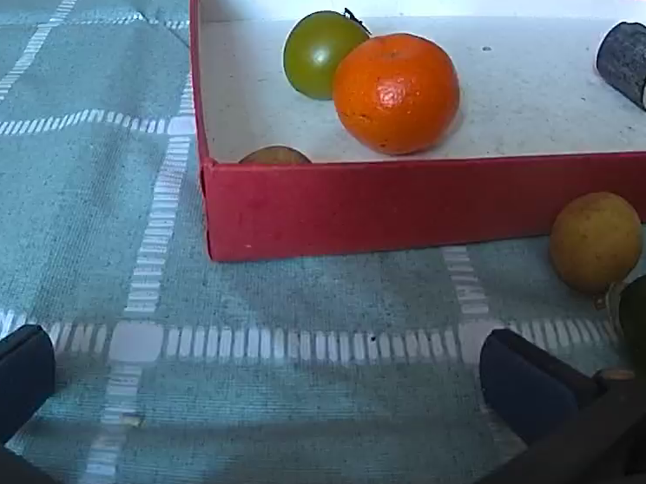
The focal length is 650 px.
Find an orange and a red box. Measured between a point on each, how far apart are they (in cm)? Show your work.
Orange: at (398, 85), depth ≈ 20.5 cm
Red box: at (538, 15), depth ≈ 33.8 cm
Gap across the image ≈ 12.8 cm
Depth gap = 33.8 − 20.5 = 13.3 cm
Total distance = √(gap across the image² + depth gap²) = √(12.8² + 13.3²) = 18.5 cm
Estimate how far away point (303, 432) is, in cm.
13.8
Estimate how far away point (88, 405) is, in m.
0.142
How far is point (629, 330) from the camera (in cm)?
14.6
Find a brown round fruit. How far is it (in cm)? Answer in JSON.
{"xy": [596, 234], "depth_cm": 16.0}
